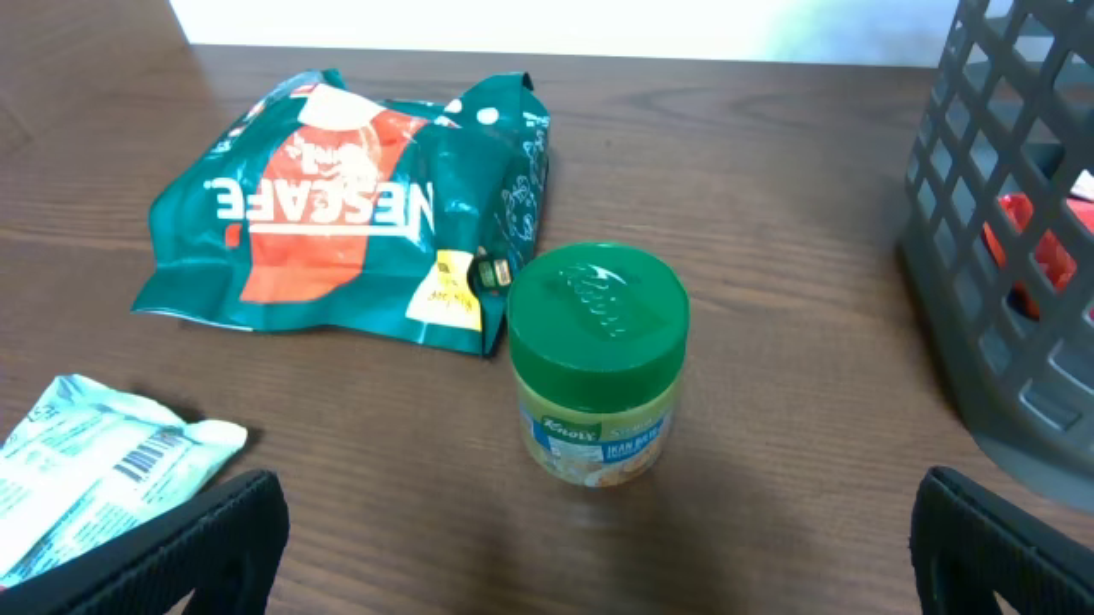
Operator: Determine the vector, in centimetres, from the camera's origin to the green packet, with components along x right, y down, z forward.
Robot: (-10.7, -4.7, 29.1)
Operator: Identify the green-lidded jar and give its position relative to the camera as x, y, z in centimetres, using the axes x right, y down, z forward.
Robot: (1.7, -0.4, 20.0)
